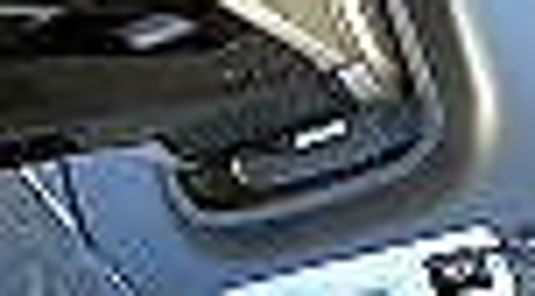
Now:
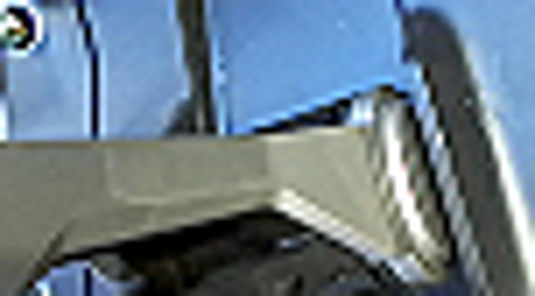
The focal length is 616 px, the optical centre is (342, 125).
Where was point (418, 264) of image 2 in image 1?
[369, 76]
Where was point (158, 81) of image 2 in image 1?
out of view
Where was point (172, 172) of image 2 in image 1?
out of view
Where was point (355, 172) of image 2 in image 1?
out of view
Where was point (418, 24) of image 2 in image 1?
out of view
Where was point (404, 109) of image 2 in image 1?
out of view
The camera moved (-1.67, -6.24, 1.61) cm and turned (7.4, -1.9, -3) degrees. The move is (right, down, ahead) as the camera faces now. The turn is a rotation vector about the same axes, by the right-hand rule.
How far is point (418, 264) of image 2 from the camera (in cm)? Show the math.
Match in image 1: (369, 76)
Lens distortion: small
Without the rotation = (369, 76) rotated by (-7.4, 1.9, 3) degrees = (390, 158)
Parallax in y = 158 - 264 = -106 px
Pixels from centre = 158 - 125 = 33 px
Depth = (focal length * move down - pixels from centre * move ahead) / parallax = (616 * (-6.24) - 33 * 1.61) / (-106) = (-3843.84 - 53.13) / (-106) = -3896.97 / (-106) = 36.8 cm
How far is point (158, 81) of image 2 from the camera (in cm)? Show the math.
Match in image 1: out of view, so can't triangulate
Depth by eye ~ 54.7 cm
